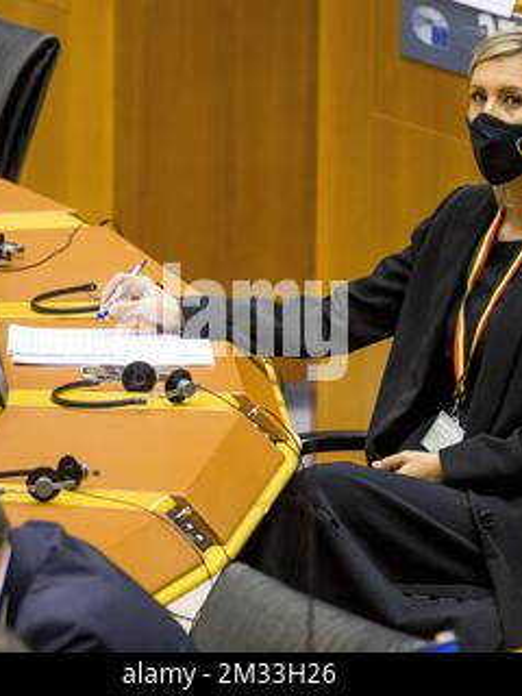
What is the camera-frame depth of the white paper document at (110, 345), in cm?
835.2
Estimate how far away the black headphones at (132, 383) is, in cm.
782.4
